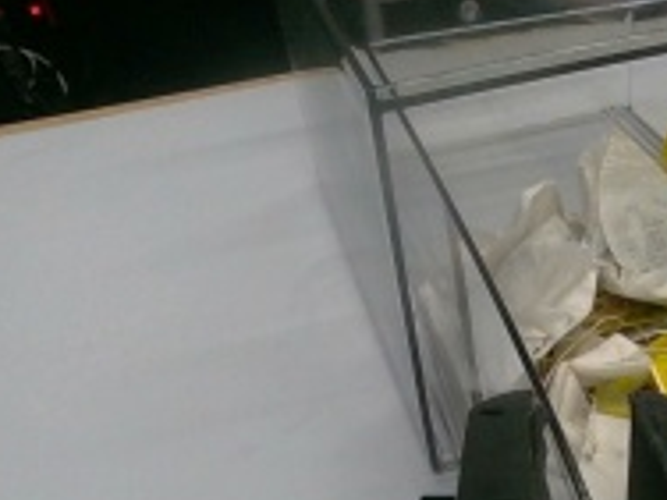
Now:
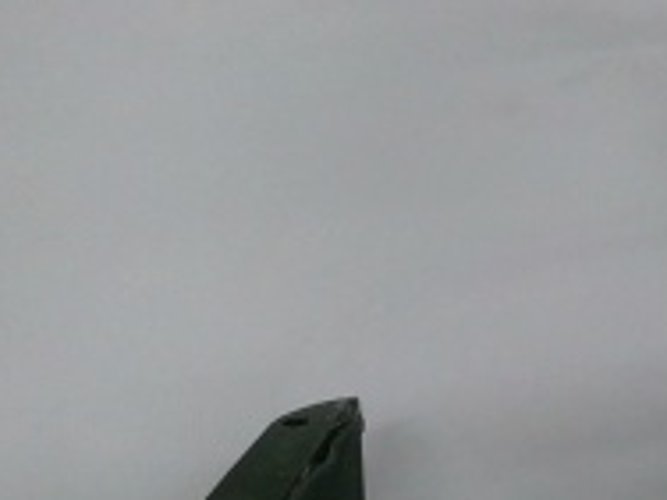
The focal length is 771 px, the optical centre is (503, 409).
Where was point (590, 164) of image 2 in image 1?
[294, 486]
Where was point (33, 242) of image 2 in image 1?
out of view
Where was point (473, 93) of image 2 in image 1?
[227, 439]
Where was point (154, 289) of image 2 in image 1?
out of view
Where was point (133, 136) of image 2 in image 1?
out of view
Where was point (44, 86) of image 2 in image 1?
out of view
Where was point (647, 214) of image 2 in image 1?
out of view
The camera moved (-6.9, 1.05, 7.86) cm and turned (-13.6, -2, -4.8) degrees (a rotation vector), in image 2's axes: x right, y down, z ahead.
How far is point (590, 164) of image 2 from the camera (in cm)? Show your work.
In image 1: (294, 486)
Lens distortion: small
Corrected for the turn = (294, 486) rotated by (13.6, 2, 4.8) degrees = (323, 286)
Disparity in x = 323 − 590 = -267 px
Pixels from centre = 323 − 503 = -180 px
Depth = (focal length × move right − pixels from centre × move ahead) / disparity = (771 × (-6.9) − (-180) × 7.86) / (-267) = (-5319.9 − (-1414.8)) / (-267) = -3905.1 / (-267) = 14.6 cm
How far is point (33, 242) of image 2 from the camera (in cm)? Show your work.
In image 1: out of view, so can't triangulate
Estimated depth ≈ 13.9 cm
